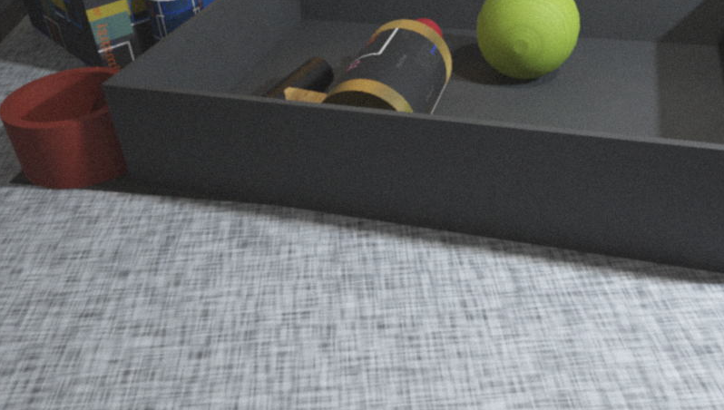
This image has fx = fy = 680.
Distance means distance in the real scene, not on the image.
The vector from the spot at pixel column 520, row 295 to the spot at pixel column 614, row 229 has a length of 0.063 m.
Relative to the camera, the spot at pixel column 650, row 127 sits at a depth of 0.479 m.
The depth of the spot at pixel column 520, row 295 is 0.360 m.
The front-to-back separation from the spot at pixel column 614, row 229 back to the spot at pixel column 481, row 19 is 0.158 m.
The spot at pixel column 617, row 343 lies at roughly 0.330 m from the camera.
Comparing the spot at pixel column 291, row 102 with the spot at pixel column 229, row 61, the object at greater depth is the spot at pixel column 229, row 61.
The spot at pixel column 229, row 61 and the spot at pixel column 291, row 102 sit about 0.194 m from each other.
